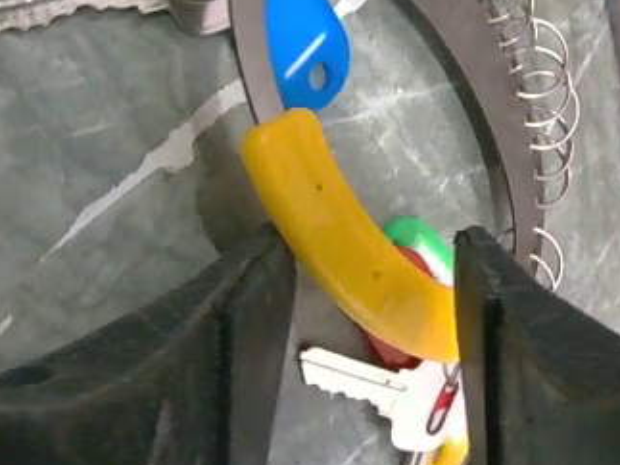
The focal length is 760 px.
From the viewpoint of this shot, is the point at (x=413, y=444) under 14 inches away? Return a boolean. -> true
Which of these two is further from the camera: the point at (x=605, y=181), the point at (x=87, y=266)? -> The point at (x=605, y=181) is further.
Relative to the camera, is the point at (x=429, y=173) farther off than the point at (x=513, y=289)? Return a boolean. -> true
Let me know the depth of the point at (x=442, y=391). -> Looks like 7.5 inches.
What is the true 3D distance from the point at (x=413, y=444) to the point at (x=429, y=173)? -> They're about 2.6 inches apart.
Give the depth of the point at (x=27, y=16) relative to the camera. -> Approximately 4.6 inches.
